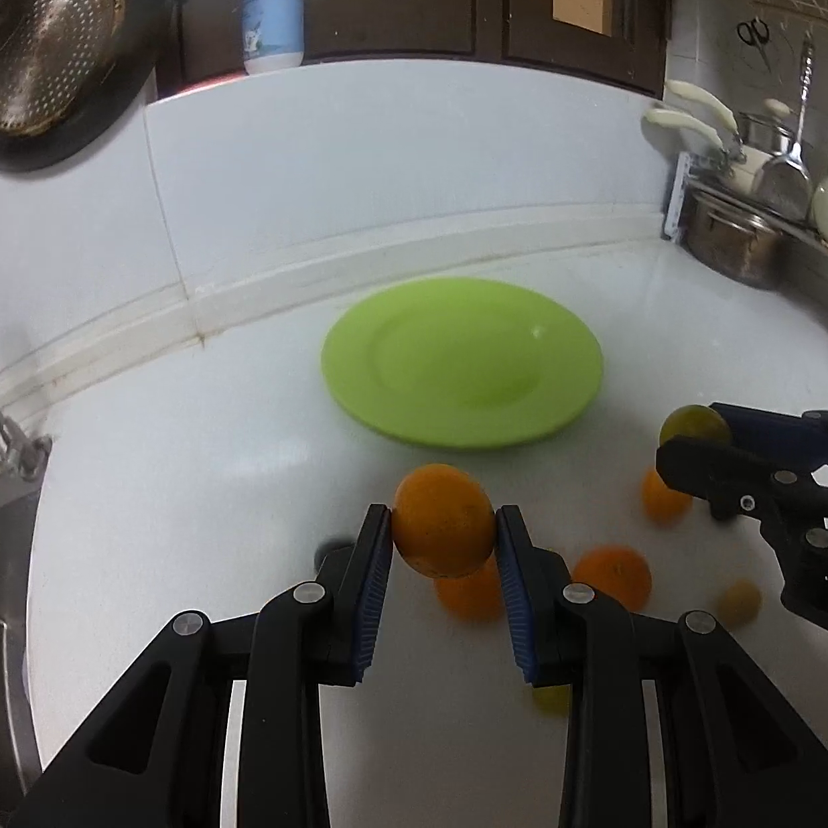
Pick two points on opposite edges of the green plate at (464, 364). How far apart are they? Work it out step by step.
Actual size ~ 21.3 cm
Edge pixels: (321, 363), (601, 363)
Size in pixels = 601 - 321 = 280 px
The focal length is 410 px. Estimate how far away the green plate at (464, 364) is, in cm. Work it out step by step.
Distance = focal length * actual size / size in pixels = 410 * 21.3 / 280 = 31.2 cm
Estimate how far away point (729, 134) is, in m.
0.41
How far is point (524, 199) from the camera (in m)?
0.46
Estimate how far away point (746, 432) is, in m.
0.12
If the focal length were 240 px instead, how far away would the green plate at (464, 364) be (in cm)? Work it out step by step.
Distance = focal length * actual size / size in pixels = 240 * 21.3 / 280 = 18.3 cm
